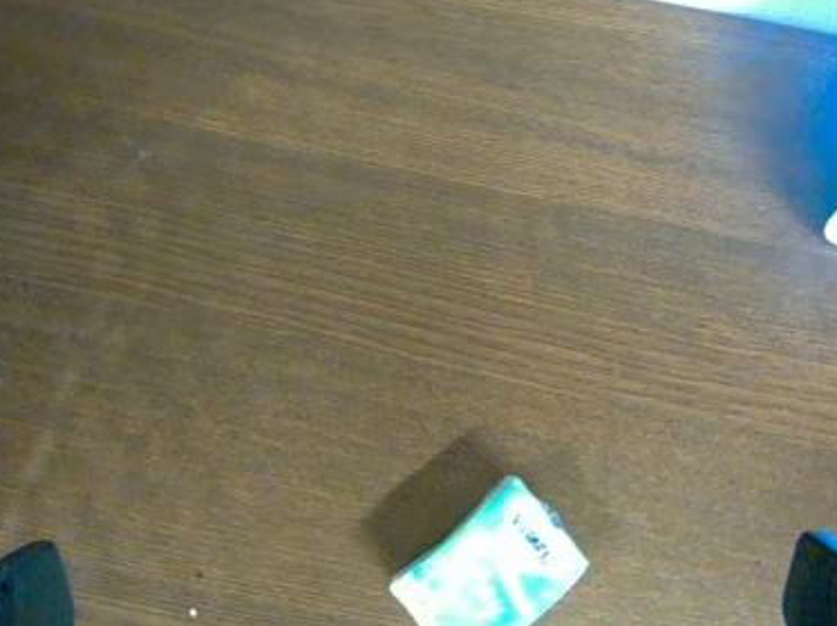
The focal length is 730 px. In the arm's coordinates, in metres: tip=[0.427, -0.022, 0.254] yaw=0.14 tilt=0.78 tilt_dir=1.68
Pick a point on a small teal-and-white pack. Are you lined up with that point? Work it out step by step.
Small teal-and-white pack: at (500, 573)
Spot straight below the gripper: (416, 569)
Gap right in the picture ≈ 0.037 m
Gap up in the picture ≈ -0.001 m
Picture right, in the arm's axes = (cos(yaw), sin(yaw)) = (cos(0.14), sin(0.14)) = (0.990, 0.140)
Picture up, in the arm's axes = (-sin(yaw), cos(yaw)) = (-0.140, 0.990)
Move = gap right · picture right + gap up · picture up = 0.037 · (0.990, 0.140) + (-0.001) · (-0.140, 0.990) = (0.037, 0.004) m
New position = tip + move = (0.427, -0.022) + (0.037, 0.004) = (0.464, -0.018) m
Distance to move = √(0.037² + 0.004²) = 0.037 m
Lined up (within 0.02 m)? 0.037 ≥ 0.02, so no
